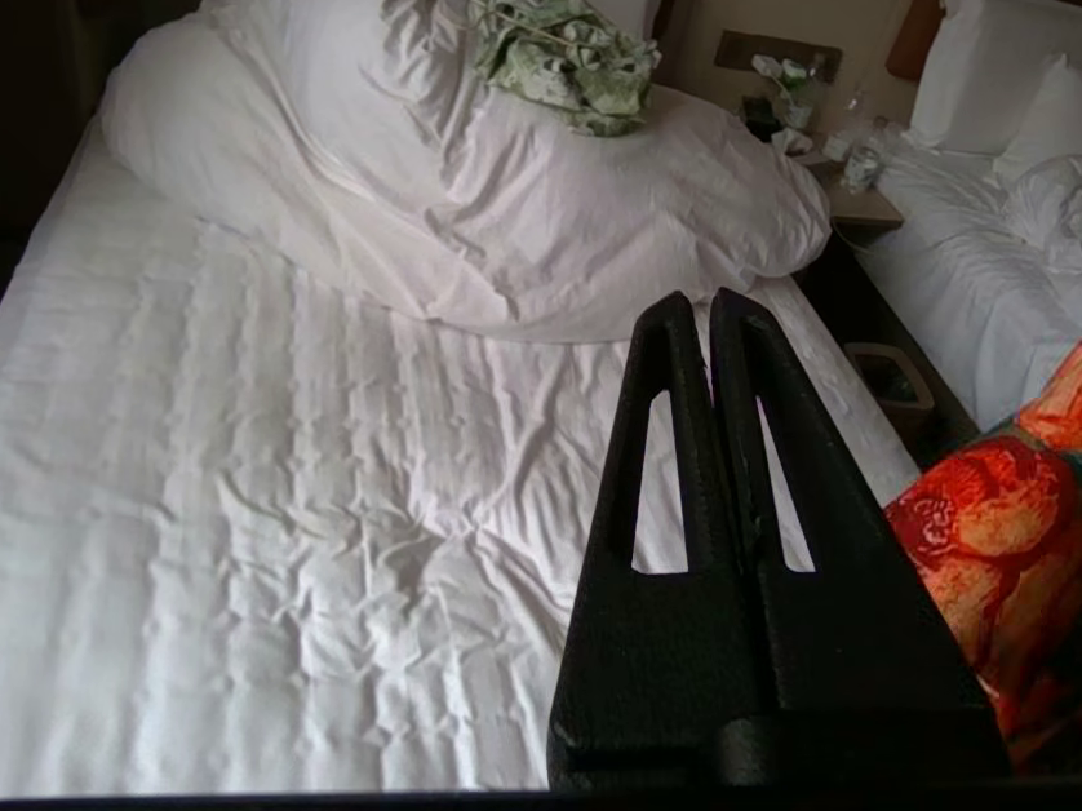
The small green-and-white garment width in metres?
That'd be about 0.26 metres.

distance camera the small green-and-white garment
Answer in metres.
Roughly 1.13 metres.

